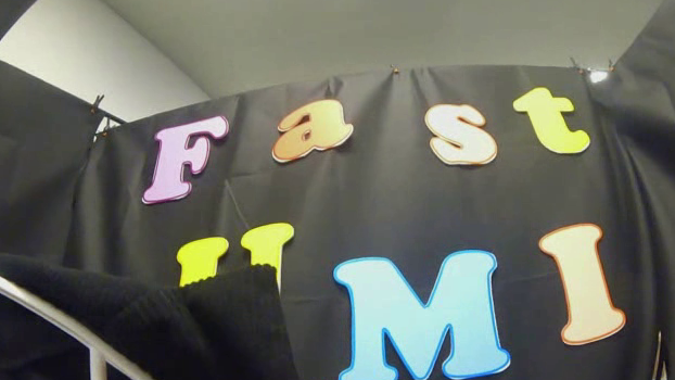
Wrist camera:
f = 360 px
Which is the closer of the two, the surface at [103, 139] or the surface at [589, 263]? The surface at [589, 263]
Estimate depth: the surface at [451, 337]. 0.599 m
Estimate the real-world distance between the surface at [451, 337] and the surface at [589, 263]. 0.393 m
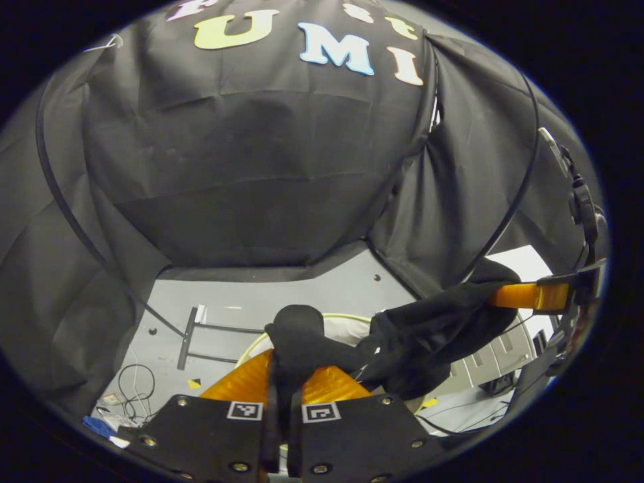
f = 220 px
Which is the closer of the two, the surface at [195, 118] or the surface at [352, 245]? The surface at [195, 118]
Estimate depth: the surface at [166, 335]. 0.658 m
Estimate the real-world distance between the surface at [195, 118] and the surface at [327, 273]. 0.961 m
